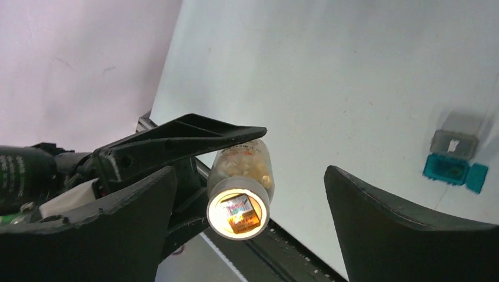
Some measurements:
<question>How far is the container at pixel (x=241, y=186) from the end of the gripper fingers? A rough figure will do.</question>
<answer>~1 cm</answer>
